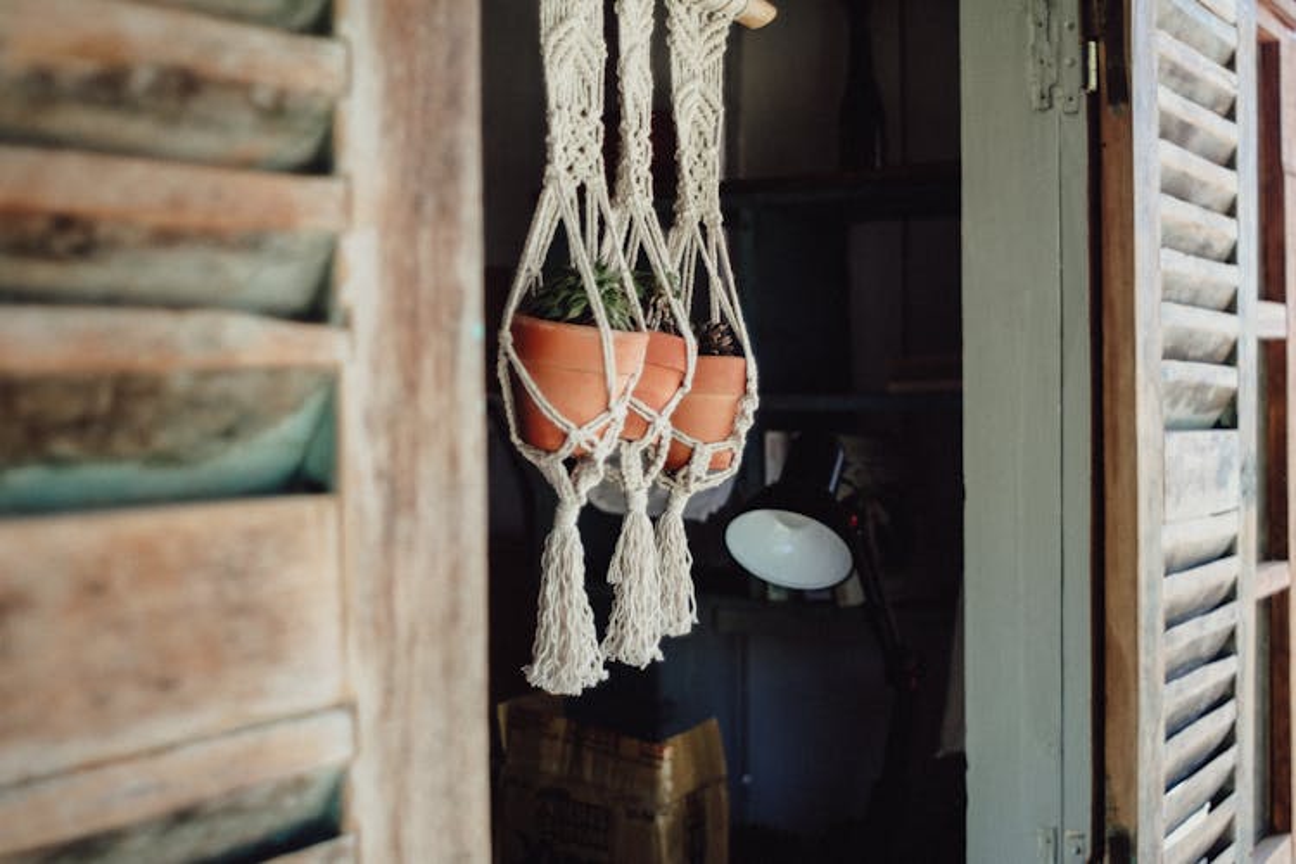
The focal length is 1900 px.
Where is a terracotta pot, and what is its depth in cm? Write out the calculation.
Pixel: (567, 374)
Edge pixels: (519, 431), (614, 330)
Span in the image = √((614 − 519)² + (431 − 330)²) = 139 px
Real span ≈ 12.1 cm
Depth = focal length × real span / span in the image = 1900 × 12.1 / 139 = 165.4 cm
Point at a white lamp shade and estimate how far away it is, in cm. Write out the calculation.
Pixel: (788, 550)
Edge pixels: (724, 529), (851, 569)
Span in the image = √((851 − 724)² + (569 − 529)²) = 133 px
Real span ≈ 15.6 cm
Depth = focal length × real span / span in the image = 1900 × 15.6 / 133 = 222.9 cm
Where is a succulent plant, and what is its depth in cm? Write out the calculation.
Pixel: (578, 299)
Edge pixels: (522, 303), (641, 292)
Span in the image = √((641 − 522)² + (303 − 292)²) = 120 px
Real span ≈ 10.8 cm
Depth = focal length × real span / span in the image = 1900 × 10.8 / 120 = 171.0 cm
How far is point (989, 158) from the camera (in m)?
1.98
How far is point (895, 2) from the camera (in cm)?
306.5
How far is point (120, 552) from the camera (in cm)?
119.9
